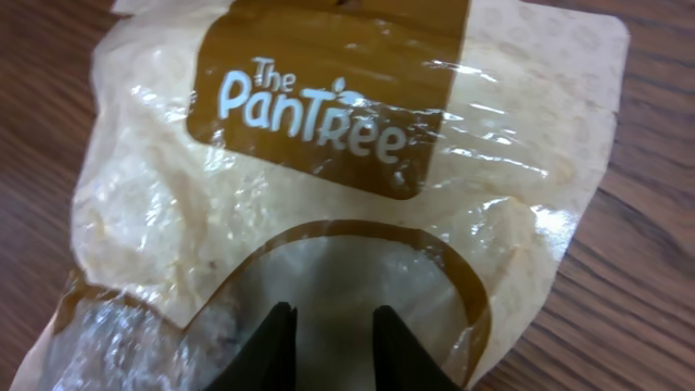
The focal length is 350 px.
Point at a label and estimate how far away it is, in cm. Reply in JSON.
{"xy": [324, 79], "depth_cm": 9.5}
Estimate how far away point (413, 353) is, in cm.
6.7
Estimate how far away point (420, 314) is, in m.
0.09
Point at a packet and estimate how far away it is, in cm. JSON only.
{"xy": [349, 152], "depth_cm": 9.4}
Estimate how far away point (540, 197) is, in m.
0.09
